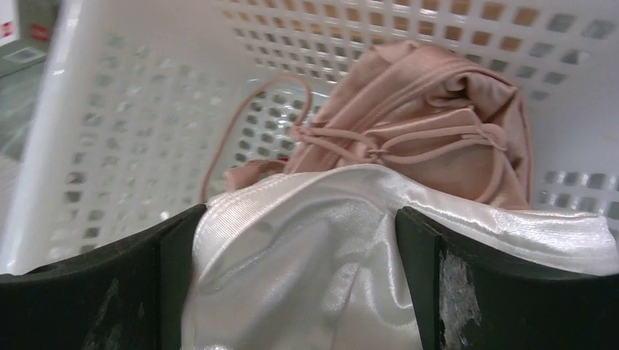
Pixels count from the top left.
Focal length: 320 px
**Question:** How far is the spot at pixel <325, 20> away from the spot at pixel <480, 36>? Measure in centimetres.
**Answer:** I'd say 6.6 centimeters.

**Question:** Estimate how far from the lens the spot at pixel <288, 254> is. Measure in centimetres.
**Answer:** Roughly 12.2 centimeters from the viewpoint.

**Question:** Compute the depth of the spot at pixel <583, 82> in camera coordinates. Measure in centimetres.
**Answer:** About 11.5 centimeters from the camera.

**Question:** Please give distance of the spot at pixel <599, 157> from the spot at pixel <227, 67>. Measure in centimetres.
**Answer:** Just about 20.1 centimeters.

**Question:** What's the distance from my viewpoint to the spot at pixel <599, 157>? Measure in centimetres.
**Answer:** Approximately 12.5 centimeters.

